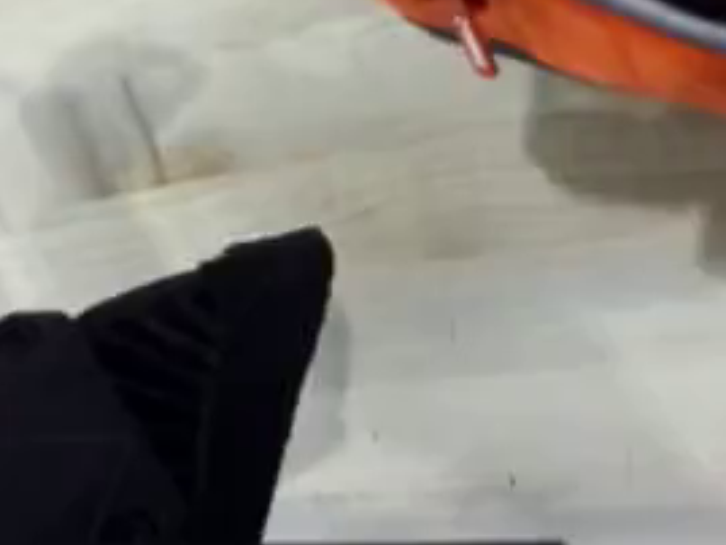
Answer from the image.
**At what distance from the camera does point (184, 68) appear in cm?**
39.1cm.

**Who is nearer to the camera, point (287, 122) or point (678, 133)?**
Point (678, 133).

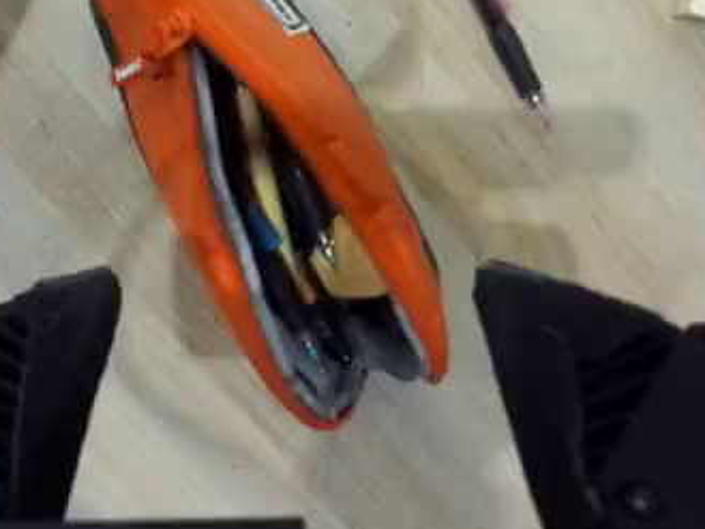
**At what distance from the camera does the bag @ (264, 159) appear in cm?**
33.1cm.

